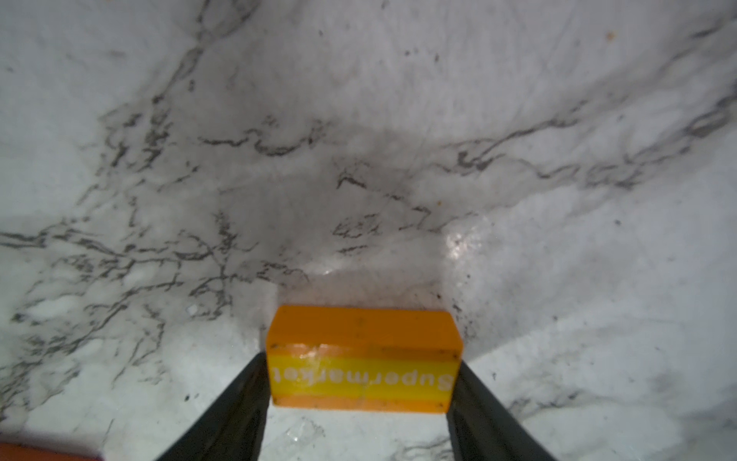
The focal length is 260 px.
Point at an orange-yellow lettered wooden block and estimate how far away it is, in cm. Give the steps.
Pixel: (346, 357)
Endpoints: (266, 355), (460, 363)
Apparent span = √((460 − 266)² + (363 − 355)²) = 194 px
Actual span ≈ 5.7 cm
Depth = focal length × actual span / apparent span = 260 × 5.7 / 194 = 7.6 cm
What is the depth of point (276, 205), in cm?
7.4
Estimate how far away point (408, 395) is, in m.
0.08
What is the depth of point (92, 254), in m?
0.08
